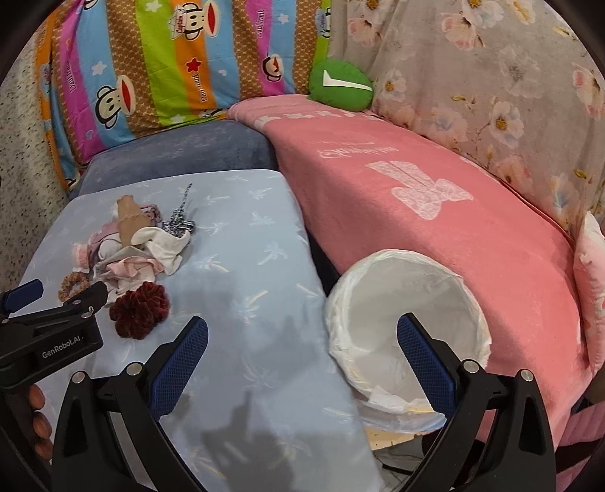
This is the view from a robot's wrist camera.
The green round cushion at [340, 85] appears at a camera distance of 95.9 cm.
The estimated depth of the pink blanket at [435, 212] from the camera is 40.6 cm.
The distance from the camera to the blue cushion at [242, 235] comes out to 36.6 cm.
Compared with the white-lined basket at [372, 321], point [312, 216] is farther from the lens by 16.6 cm.
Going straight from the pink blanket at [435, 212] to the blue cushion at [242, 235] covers 36.3 cm.
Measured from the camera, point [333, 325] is 25.2 cm away.
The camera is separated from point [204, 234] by 36.0 cm.
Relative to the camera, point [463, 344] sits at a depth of 28.4 cm.
